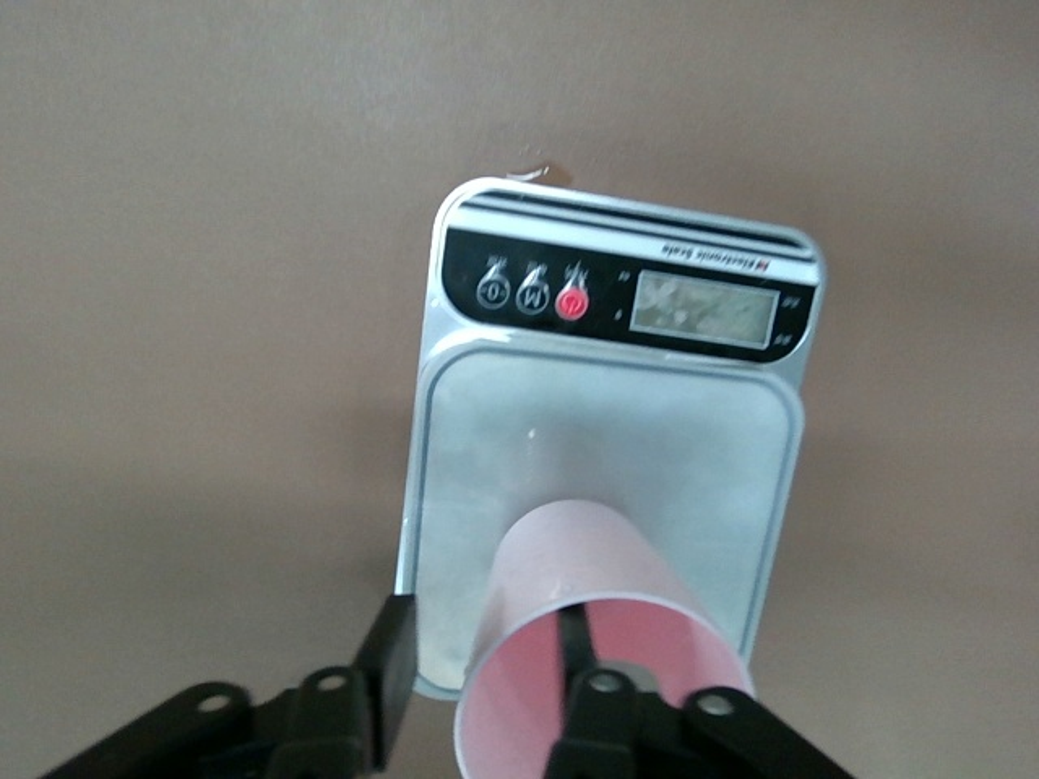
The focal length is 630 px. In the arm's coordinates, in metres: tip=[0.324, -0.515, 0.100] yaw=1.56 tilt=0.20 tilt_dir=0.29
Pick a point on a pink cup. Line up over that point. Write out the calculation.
Pink cup: at (572, 552)
Spot straight below the gripper: (485, 634)
Offset right in the image ≈ 0.025 m
Offset up in the image ≈ 0.013 m
Image right, in the arm's axes = (cos(yaw), sin(yaw)) = (cos(1.56), sin(1.56)) = (0.011, 1.000)
Image up, in the arm's axes = (-sin(yaw), cos(yaw)) = (-1.000, 0.011)
Move = offset right × image right + offset up × image up = 0.025 × (0.011, 1.000) + 0.013 × (-1.000, 0.011) = (-0.013, 0.025) m
Target = tip + move = (0.324, -0.515) + (-0.013, 0.025) = (0.311, -0.490) m
Distance to move = √((-0.013)² + 0.025²) = 0.028 m
Lined up before moving (within 0.02 m)? 0.028 ≥ 0.02, so no
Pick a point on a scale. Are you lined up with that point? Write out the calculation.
Scale: at (614, 352)
Spot straight below the gripper: (485, 634)
Offset right in the image ≈ 0.048 m
Offset up in the image ≈ 0.057 m
Image right, in the arm's axes = (cos(yaw), sin(yaw)) = (cos(1.56), sin(1.56)) = (0.011, 1.000)
Image up, in the arm's axes = (-sin(yaw), cos(yaw)) = (-1.000, 0.011)
Move = offset right × image right + offset up × image up = 0.048 × (0.011, 1.000) + 0.057 × (-1.000, 0.011) = (-0.056, 0.049) m
Target = tip + move = (0.324, -0.515) + (-0.056, 0.049) = (0.268, -0.466) m
Distance to move = √((-0.056)² + 0.049²) = 0.074 m
Lined up (within 0.02 m)? 0.074 ≥ 0.02, so no
